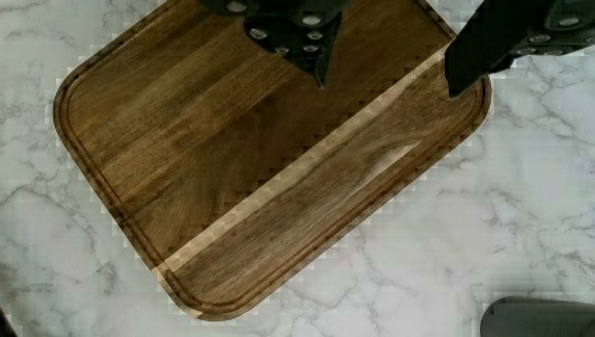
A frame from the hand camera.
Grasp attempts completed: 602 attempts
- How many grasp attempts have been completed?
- A total of 602 grasp attempts have been completed.
- Tell me the distance between the point at [438, 222] and the wooden cutting board seen at [232, 174]. Roughly is fine.
- ~21 centimeters
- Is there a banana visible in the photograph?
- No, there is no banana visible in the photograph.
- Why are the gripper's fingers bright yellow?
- The gripper's fingers are not bright yellow; they are black.
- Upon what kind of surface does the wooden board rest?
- A white marble-patterned surface
- What's the camera depth reading for the point at [51, 219]? Roughly is fine.
- ~45 centimeters
